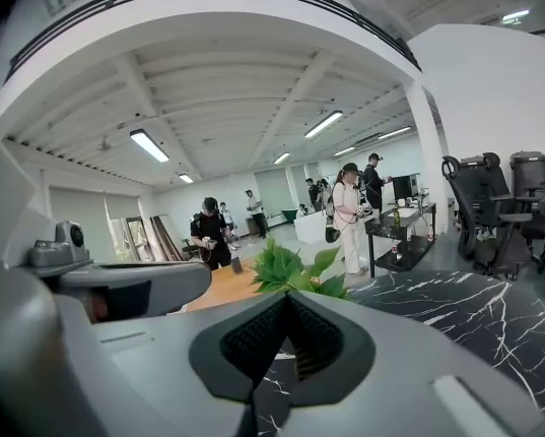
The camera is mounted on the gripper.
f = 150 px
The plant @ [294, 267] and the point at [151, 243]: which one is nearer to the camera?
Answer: The plant @ [294, 267] sits closer.
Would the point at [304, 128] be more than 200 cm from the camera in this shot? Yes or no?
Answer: Yes
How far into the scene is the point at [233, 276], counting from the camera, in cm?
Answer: Somewhere near 146.8 cm.
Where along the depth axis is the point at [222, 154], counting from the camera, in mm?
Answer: About 3871 mm.
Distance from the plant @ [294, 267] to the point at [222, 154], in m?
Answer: Straight line: 4.185 m.
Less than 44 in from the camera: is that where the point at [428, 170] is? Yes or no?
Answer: No
